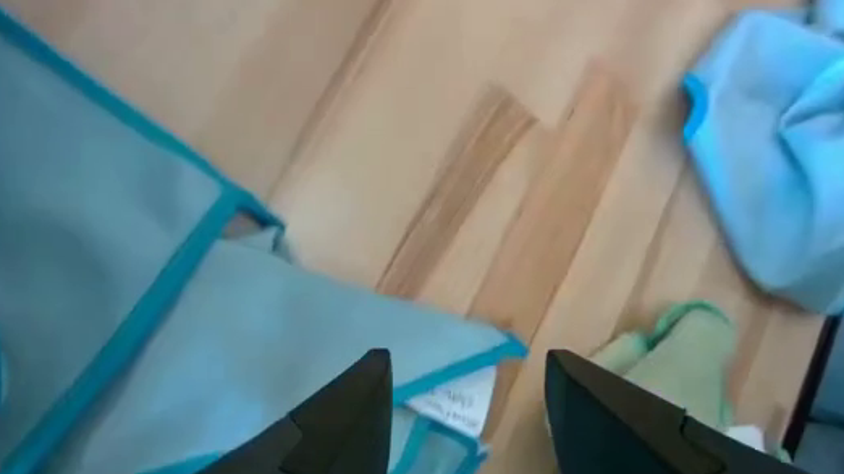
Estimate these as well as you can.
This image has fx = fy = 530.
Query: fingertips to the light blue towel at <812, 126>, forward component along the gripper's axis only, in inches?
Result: About 9.3 in
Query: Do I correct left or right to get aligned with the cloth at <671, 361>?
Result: Right
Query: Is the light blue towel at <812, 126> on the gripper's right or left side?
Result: Right
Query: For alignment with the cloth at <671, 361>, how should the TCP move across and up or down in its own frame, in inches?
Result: 4.4 in to the right and 2.8 in down
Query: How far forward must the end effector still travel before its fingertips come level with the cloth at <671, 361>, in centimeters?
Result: About 13.4 cm
